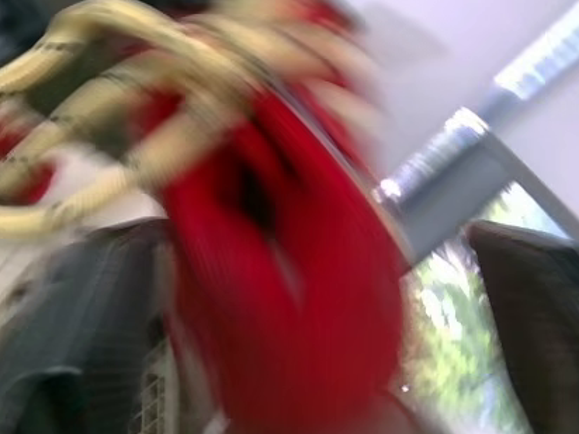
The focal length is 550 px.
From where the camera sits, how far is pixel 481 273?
3.85 inches

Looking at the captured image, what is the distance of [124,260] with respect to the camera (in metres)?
0.078

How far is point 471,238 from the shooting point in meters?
0.102

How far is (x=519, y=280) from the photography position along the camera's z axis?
83 millimetres

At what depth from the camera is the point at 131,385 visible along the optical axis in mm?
73

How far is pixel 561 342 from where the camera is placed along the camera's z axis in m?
0.071

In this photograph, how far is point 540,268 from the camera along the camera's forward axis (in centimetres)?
7.9

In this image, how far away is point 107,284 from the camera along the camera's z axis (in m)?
0.072

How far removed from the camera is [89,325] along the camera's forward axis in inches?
2.59
